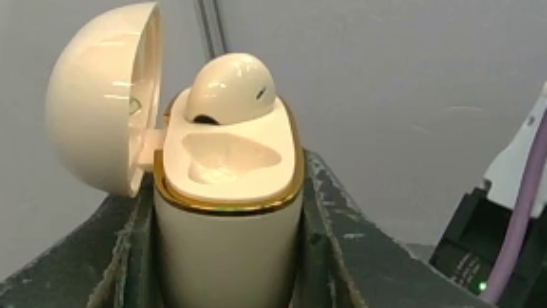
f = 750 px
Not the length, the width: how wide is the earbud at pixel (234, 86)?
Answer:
0.015 m
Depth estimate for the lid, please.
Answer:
0.122 m
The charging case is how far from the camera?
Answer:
0.119 m
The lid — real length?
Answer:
0.031 m
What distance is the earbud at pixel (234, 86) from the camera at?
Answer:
0.131 m
